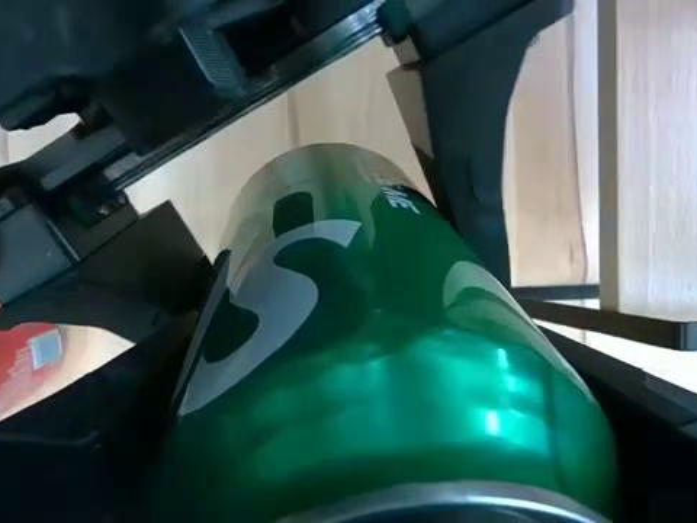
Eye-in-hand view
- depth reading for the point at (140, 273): 12.0 cm
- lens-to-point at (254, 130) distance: 32.4 cm
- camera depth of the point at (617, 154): 21.2 cm
